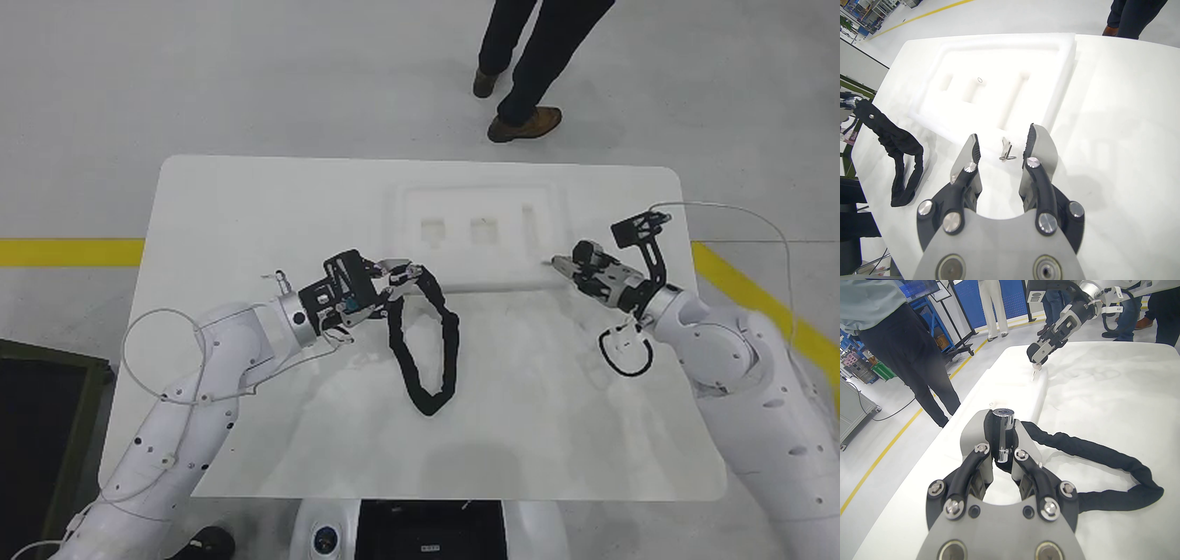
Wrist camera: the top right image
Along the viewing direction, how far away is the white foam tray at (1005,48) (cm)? 21.0 cm
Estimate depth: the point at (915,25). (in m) 2.443 m
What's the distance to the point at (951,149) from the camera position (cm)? 26.5 cm
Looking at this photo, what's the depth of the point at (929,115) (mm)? 261 mm
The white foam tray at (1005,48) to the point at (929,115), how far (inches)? 7.7 in
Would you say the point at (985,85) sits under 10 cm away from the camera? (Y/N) N
